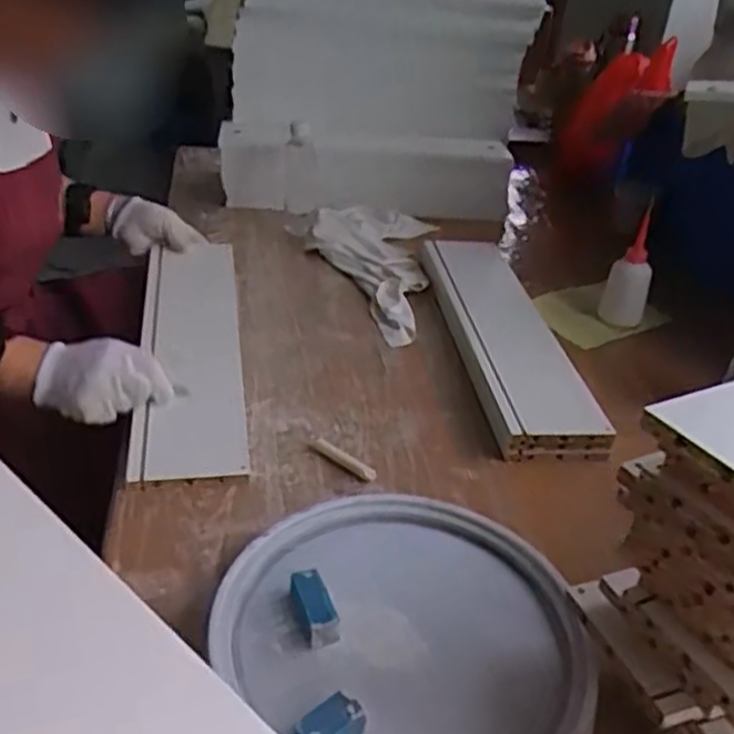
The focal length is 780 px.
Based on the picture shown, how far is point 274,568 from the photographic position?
2.176 ft

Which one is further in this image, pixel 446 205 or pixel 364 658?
pixel 446 205

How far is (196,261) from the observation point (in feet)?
3.794

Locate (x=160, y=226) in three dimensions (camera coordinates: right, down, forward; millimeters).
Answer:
(-298, -202, 1129)

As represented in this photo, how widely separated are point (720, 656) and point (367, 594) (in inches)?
10.72

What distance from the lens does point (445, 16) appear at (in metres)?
1.274

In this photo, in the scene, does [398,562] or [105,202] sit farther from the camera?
[105,202]

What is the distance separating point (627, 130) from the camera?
57.17 inches

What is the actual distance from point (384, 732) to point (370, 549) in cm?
17.4

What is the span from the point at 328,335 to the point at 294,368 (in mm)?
90

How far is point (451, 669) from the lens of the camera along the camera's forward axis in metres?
0.599

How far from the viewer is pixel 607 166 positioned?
146.4 cm

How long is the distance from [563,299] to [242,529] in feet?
2.180

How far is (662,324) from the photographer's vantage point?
3.887 feet

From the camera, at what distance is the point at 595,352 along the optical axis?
3.554 ft

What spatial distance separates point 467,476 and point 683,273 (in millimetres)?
628

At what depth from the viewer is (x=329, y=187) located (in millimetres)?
1355

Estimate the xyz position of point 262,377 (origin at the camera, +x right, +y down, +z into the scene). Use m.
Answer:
(-0.127, 0.013, 0.947)

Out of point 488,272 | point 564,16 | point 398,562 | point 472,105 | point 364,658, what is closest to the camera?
point 364,658

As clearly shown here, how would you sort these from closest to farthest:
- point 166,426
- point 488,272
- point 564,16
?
point 166,426 < point 488,272 < point 564,16

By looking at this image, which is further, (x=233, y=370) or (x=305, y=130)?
(x=305, y=130)

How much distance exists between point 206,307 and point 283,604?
0.590 meters

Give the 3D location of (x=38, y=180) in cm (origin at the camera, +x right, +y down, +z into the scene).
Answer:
(-38.1, -21.7, 90.7)
